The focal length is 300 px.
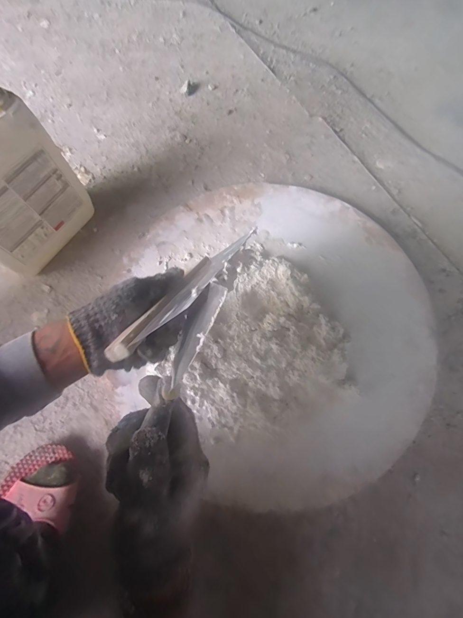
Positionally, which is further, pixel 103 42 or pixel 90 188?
pixel 103 42

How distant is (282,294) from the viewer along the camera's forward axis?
21.95 inches

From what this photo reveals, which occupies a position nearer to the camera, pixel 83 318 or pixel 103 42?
pixel 83 318

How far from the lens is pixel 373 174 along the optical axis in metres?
0.68

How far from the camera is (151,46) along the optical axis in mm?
817

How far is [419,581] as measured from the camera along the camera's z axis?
45.4 centimetres

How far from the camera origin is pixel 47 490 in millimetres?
459

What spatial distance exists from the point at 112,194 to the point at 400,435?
0.72 m

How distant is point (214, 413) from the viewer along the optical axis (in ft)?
1.60

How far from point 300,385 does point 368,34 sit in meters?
0.99

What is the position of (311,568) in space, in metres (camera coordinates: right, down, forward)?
(0.124, 0.399, 0.466)

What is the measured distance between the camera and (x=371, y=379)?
505 mm

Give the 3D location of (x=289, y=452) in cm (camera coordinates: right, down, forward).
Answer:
(9.4, 23.1, 48.8)

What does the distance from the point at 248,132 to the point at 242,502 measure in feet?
2.51

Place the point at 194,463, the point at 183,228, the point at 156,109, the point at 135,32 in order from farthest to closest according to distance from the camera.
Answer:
the point at 135,32 → the point at 156,109 → the point at 183,228 → the point at 194,463

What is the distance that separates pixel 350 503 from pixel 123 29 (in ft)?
4.11

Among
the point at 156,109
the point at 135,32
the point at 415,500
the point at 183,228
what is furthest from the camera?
the point at 135,32

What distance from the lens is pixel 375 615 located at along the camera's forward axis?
1.465 ft

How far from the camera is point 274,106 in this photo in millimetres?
746

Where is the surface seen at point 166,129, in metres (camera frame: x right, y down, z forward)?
(-0.156, -0.428, 0.724)

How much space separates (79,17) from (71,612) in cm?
136.7

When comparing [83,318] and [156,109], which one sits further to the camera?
[156,109]

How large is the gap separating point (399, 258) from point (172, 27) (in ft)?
2.89
